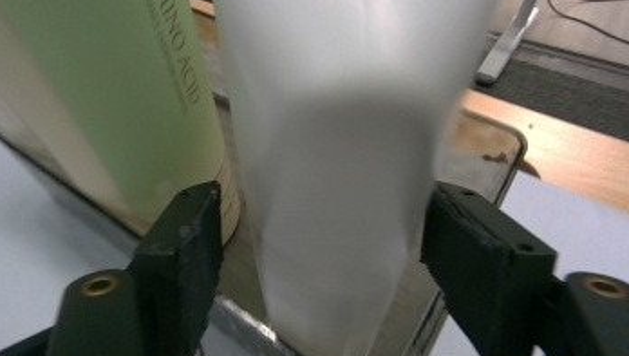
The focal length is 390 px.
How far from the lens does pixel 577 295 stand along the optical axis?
6.5 centimetres

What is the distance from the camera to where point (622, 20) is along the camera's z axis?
5.036 ft

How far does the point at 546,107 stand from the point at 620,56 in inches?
15.76

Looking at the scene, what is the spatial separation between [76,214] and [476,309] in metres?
0.255

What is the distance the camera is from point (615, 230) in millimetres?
256

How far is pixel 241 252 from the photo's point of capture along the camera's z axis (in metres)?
0.244

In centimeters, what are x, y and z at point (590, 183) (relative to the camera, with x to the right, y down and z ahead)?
(20.4, 0.4, 30.5)

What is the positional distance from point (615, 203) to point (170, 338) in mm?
330

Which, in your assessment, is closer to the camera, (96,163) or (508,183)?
(96,163)

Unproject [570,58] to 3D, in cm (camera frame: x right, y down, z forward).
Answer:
(86.8, -40.6, 140.1)

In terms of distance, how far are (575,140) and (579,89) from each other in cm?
118.2

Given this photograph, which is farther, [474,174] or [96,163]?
[474,174]

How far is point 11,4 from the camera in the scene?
0.103 metres

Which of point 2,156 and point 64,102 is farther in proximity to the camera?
point 2,156

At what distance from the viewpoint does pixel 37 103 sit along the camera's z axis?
0.438 feet

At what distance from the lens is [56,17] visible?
0.354 ft

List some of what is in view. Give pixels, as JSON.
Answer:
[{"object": "white bottle", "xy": [340, 196]}]

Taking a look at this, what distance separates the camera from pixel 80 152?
0.494ft
